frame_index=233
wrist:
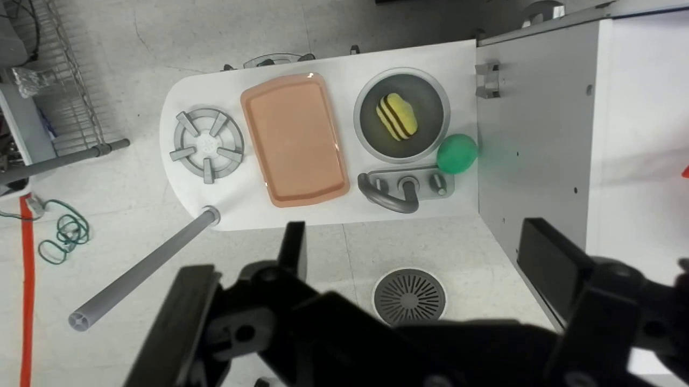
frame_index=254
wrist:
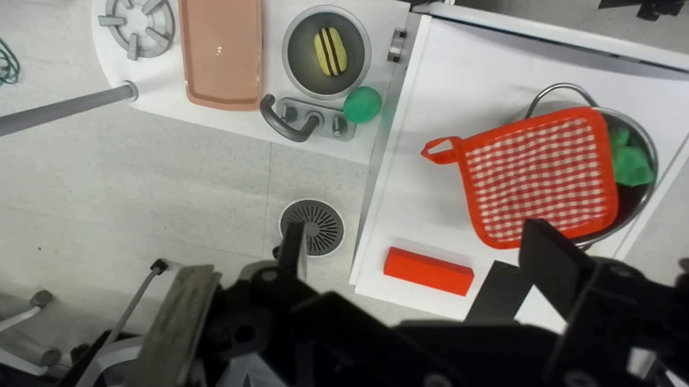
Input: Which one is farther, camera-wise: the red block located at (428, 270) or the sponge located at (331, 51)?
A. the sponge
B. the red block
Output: A
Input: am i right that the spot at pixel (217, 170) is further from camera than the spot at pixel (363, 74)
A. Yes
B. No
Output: A
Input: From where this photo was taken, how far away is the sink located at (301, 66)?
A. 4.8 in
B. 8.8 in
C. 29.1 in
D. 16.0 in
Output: C
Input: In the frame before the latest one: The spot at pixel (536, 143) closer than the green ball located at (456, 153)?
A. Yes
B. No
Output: A
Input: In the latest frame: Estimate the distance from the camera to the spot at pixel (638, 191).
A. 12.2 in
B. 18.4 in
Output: A
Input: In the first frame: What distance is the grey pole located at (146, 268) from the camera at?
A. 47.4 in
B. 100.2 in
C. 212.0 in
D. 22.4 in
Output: D
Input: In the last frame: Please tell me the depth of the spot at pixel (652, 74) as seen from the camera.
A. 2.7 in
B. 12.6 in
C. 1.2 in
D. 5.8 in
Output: B
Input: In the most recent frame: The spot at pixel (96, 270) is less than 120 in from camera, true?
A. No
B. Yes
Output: B
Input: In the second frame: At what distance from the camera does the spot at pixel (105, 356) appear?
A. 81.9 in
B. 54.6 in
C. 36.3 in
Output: B
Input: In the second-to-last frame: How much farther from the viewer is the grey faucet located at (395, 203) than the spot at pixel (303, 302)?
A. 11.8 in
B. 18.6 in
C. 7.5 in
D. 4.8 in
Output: B
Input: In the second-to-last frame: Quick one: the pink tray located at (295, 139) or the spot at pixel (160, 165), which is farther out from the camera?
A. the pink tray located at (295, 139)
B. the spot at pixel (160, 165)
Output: B
